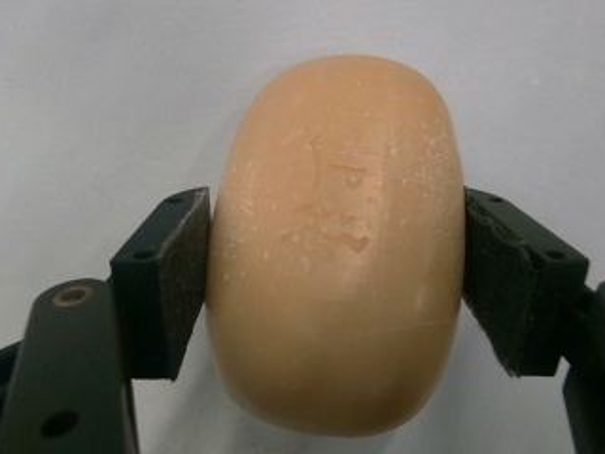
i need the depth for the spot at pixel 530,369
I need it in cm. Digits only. 8
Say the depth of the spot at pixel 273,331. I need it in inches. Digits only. 3
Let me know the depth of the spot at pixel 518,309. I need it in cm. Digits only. 8
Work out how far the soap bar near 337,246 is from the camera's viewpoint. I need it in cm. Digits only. 8
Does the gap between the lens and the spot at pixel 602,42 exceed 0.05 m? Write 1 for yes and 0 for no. 1
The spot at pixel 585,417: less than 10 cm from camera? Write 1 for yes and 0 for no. 1
